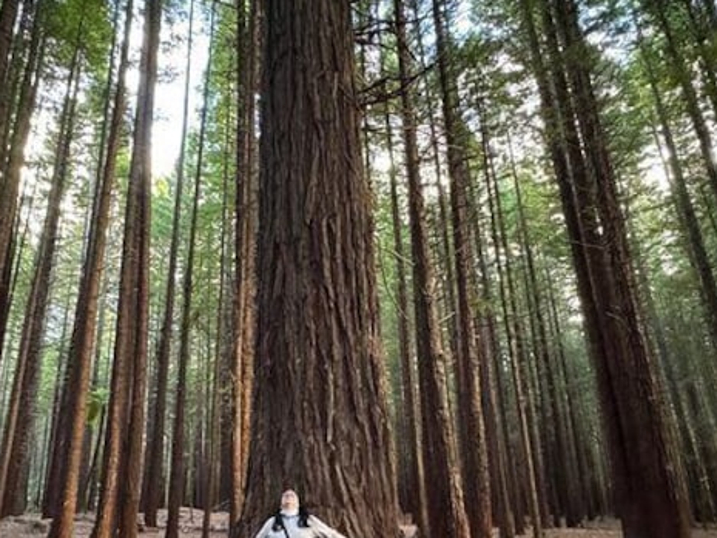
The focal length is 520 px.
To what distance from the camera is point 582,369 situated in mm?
31911

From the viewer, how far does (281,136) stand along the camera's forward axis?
4.47 m

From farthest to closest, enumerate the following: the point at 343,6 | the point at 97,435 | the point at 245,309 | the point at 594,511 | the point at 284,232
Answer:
the point at 594,511
the point at 97,435
the point at 245,309
the point at 343,6
the point at 284,232

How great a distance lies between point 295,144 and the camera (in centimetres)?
441

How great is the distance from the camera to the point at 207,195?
65.3ft

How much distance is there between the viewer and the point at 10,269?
10.4 meters

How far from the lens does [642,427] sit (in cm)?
1119

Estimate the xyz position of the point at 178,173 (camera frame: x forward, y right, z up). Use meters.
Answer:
(13.05, -4.68, 2.39)

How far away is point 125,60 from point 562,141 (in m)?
8.48

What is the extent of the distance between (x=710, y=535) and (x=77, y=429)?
714 inches

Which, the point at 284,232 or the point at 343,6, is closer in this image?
the point at 284,232

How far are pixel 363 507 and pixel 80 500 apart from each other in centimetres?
2445

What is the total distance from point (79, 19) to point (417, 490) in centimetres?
1235

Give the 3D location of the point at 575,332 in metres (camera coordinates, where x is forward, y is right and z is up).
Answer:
(35.52, 13.52, -4.34)

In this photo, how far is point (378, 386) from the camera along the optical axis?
3.97m

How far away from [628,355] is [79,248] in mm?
21910

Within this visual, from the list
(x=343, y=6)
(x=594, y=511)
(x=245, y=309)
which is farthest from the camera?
(x=594, y=511)

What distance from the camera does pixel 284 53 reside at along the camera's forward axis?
4.71m

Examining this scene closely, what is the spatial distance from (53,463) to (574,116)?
60.9ft

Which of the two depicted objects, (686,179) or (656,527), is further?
(686,179)

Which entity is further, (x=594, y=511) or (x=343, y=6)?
(x=594, y=511)

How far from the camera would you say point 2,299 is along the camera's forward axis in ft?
32.9

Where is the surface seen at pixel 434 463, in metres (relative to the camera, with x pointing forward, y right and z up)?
(7.06, 0.98, -2.69)
